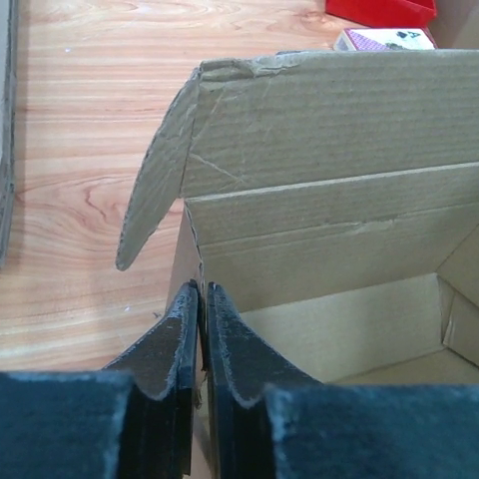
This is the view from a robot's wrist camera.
Query: For alignment with the box at (472, 24), would you move the gripper left or right?
Result: Right
Query: Approach-axis distance from fingertips to the box at (472, 24), please. I need it in mm.
Result: Roughly 323 mm
